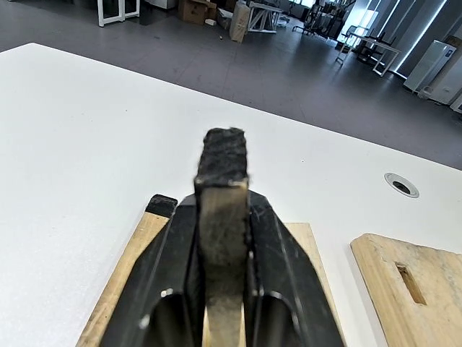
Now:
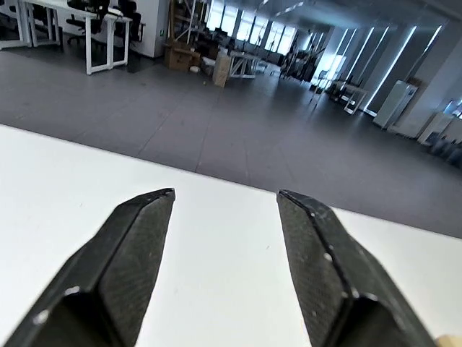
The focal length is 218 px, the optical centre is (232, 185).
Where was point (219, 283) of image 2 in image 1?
[257, 186]
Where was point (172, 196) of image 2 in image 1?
on the gripper
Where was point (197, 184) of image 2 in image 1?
[229, 110]
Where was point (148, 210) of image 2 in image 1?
on the gripper
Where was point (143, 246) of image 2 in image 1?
on the gripper
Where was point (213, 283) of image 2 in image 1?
[252, 185]
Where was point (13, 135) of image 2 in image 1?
[49, 53]
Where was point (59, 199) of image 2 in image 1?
[102, 107]
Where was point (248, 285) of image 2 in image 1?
[285, 191]
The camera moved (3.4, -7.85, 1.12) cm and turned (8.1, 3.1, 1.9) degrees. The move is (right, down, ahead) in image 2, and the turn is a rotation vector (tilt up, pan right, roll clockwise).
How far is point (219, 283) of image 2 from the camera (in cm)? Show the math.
Match in image 1: (257, 186)
Lens distortion: small
With the camera's turn undone = (257, 186) rotated by (-8.1, -3.1, -1.9) degrees = (246, 216)
Disparity in y = 216 - 283 = -67 px
Pixels from centre = 216 - 185 = 31 px
Depth = (focal length * move down - pixels from centre * move ahead) / disparity = (218 * (-7.85) - 31 * 1.12) / (-67) = (-1711.3 - 34.72) / (-67) = -1746.02 / (-67) = 26.1 cm
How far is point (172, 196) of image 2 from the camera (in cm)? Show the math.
Match in image 1: it moves with the camera, so can't triangulate
Estimated depth ≈ 9.8 cm
